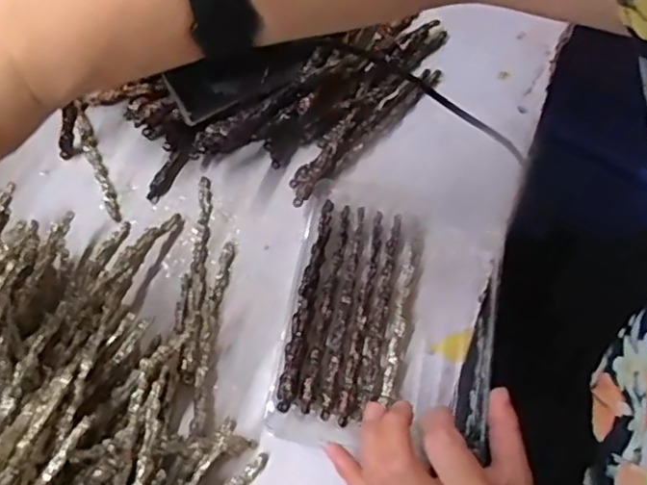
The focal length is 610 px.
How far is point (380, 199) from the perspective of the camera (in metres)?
0.459

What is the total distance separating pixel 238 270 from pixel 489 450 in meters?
0.209

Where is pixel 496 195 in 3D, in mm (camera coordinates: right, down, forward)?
(127, -34, 451)

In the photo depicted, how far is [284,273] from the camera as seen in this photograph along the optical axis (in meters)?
0.452

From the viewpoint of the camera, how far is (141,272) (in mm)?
449

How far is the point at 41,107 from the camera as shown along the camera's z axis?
10.64 inches

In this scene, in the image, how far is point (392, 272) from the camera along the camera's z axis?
0.440m

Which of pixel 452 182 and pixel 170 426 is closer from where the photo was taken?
pixel 170 426

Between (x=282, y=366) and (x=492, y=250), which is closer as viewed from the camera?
(x=282, y=366)

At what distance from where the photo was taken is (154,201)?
0.467 m

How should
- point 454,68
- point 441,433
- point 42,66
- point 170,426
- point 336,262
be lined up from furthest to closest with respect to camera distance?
1. point 454,68
2. point 336,262
3. point 170,426
4. point 441,433
5. point 42,66

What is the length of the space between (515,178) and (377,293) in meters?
0.132

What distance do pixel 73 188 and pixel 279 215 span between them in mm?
165

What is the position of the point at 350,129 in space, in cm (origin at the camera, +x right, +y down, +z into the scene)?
(2.1, -8.8, 47.7)

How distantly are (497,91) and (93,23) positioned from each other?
349 millimetres

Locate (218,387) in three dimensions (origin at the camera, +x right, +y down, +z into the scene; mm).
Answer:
(-73, 100, 419)

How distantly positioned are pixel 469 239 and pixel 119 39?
0.931ft

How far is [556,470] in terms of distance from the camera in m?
0.544

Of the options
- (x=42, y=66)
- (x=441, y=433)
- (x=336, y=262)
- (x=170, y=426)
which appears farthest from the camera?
(x=336, y=262)

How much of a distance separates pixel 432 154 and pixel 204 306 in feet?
0.672

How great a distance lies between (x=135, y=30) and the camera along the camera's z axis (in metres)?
0.257

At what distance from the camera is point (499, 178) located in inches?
17.80

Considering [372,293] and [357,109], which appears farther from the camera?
[357,109]
